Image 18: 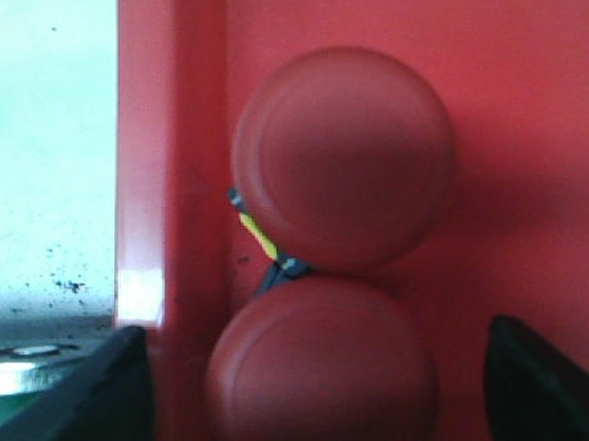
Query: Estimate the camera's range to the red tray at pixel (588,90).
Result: Estimated at 187 mm.
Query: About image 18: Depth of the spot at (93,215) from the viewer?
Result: 184 mm, roughly.
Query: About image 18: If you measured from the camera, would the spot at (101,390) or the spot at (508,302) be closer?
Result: Going with the spot at (101,390).
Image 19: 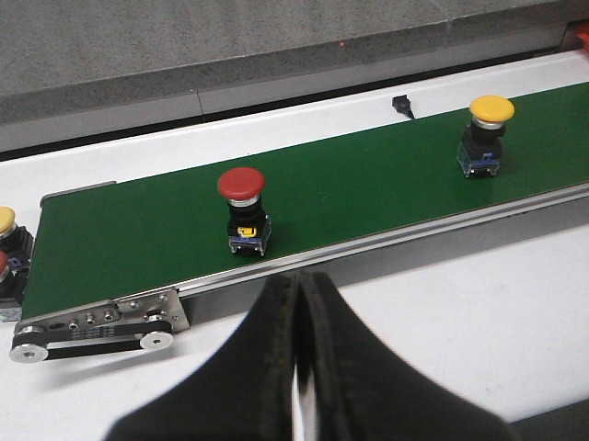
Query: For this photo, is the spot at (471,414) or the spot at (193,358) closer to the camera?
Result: The spot at (471,414) is closest.
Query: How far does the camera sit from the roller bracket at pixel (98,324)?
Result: About 382 mm from the camera.
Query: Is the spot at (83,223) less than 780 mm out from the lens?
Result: yes
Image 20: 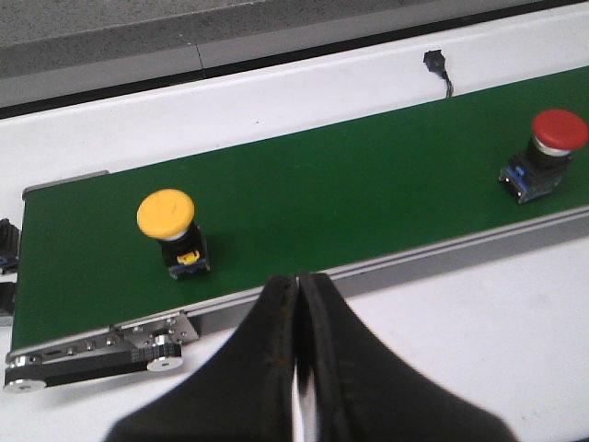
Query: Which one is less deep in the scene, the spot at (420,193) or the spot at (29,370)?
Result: It looks like the spot at (29,370) is nearer.
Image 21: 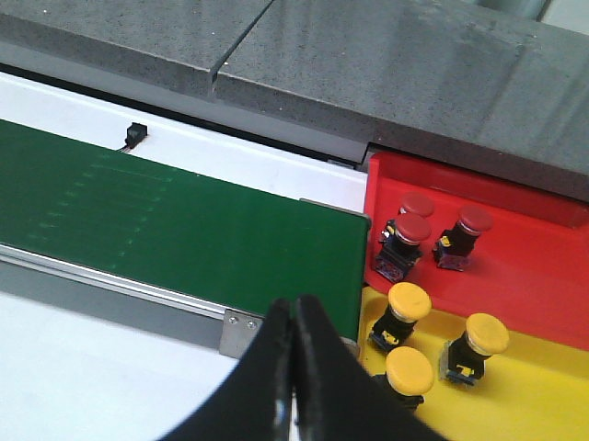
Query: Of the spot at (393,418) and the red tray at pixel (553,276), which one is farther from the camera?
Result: That's the red tray at pixel (553,276).
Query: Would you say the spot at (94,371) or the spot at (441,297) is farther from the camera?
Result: It would be the spot at (441,297).
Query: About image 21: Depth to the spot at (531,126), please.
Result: Approximately 636 mm.
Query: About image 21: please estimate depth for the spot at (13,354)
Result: It's about 379 mm away.
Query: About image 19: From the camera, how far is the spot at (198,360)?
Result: Looks like 410 mm.
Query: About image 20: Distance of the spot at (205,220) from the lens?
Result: Close to 383 mm.
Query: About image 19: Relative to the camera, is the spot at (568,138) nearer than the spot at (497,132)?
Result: no
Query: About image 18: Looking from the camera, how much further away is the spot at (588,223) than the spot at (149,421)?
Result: Around 72 mm, I think.
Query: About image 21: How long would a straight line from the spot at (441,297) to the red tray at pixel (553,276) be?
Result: Approximately 162 mm.
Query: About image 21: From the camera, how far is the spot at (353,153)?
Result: It's about 641 mm away.
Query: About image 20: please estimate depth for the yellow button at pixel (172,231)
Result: Roughly 297 mm from the viewpoint.
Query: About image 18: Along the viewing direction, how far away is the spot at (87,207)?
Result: Maybe 184 mm.
